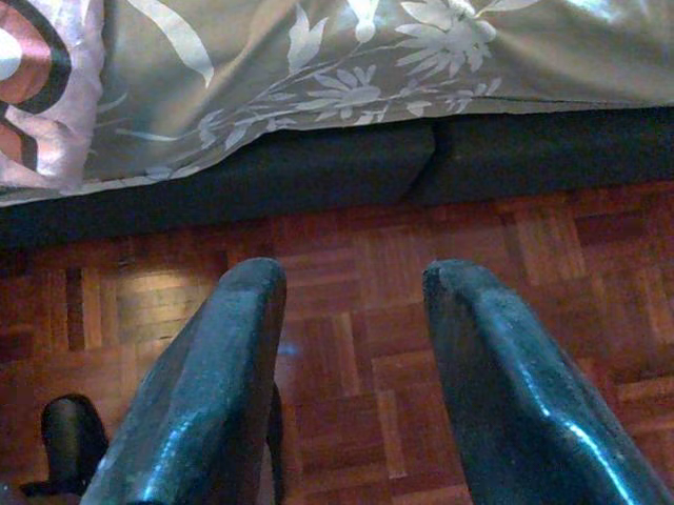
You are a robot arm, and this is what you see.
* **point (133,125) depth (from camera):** 344 mm.
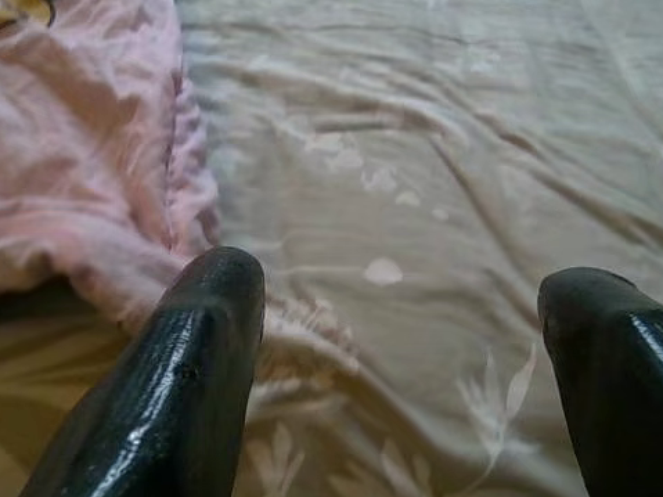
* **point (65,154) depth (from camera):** 326 mm.
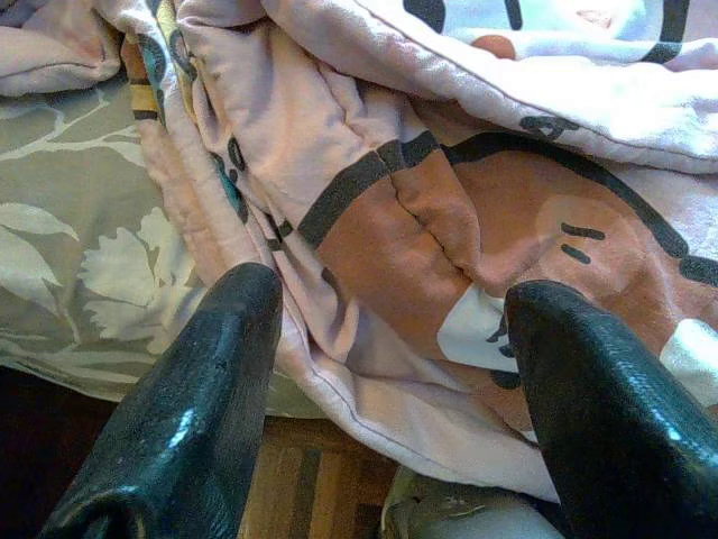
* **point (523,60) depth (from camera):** 181 mm.
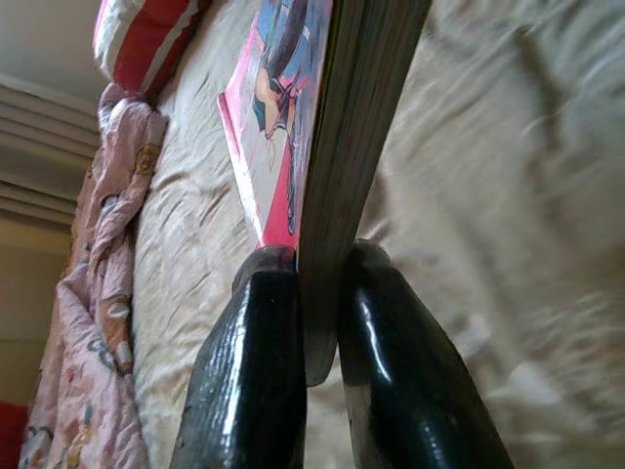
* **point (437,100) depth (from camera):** 289 mm.
